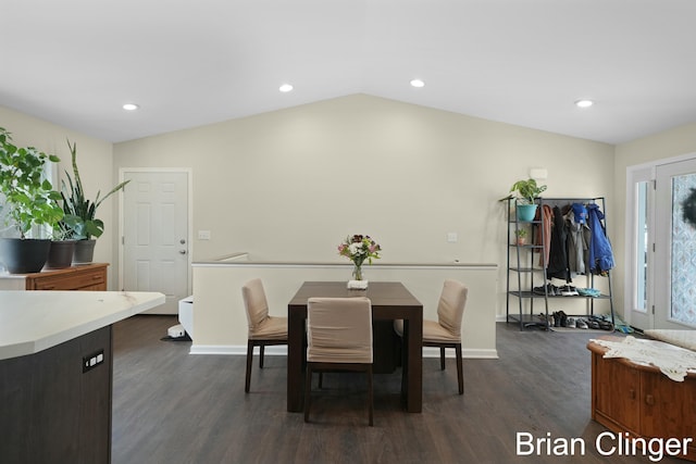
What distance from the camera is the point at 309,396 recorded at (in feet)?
8.51

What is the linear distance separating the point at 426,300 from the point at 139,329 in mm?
3459

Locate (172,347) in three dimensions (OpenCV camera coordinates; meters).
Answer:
(-1.82, 1.19, 4.20)

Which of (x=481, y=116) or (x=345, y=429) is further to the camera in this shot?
(x=481, y=116)

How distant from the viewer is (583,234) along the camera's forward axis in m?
5.25

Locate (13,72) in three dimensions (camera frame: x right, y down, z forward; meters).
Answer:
(-2.78, -1.33, 3.38)

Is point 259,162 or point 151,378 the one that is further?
point 259,162

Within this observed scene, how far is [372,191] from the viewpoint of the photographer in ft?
18.2

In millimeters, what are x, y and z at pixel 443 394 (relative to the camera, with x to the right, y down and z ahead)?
(713, 1223, 3043)

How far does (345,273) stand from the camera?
3.98m

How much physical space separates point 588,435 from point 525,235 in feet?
10.7

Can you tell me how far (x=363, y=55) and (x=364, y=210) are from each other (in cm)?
202

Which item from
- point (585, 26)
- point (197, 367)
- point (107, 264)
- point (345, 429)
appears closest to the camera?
point (345, 429)

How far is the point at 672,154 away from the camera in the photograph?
447cm

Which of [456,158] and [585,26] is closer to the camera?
[585,26]

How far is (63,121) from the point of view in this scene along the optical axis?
14.9ft

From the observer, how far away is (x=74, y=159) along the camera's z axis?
449cm

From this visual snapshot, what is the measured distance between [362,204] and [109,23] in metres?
3.46

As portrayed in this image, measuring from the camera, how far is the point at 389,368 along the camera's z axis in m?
3.46

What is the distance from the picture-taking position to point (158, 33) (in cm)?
315

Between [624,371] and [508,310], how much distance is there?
316 cm

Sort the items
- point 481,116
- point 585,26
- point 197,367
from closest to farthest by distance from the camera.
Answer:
point 585,26 < point 197,367 < point 481,116

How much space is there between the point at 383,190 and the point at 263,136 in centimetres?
180
